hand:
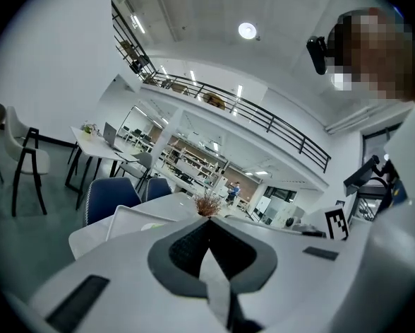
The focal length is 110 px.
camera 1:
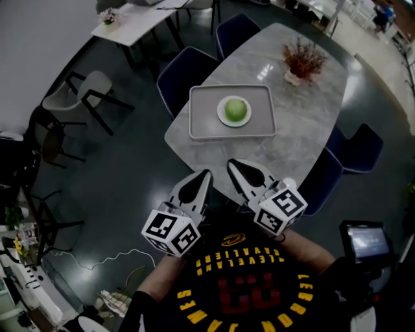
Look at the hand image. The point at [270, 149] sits 2.66 m from the camera.
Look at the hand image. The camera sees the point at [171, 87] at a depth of 3.62 m.
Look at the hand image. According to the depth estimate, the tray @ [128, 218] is 0.39 m from the camera.
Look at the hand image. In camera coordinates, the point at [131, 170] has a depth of 1.65 m.
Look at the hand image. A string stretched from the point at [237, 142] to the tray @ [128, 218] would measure 3.96 m.
